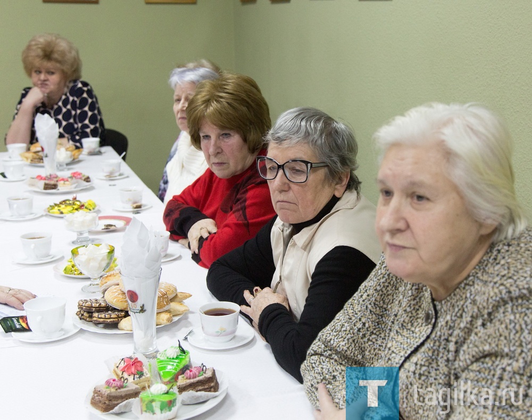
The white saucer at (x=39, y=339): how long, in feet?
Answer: 0.5 feet.
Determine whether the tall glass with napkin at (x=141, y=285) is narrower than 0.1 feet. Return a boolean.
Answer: False
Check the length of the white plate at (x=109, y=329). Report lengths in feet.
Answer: 0.8 feet.
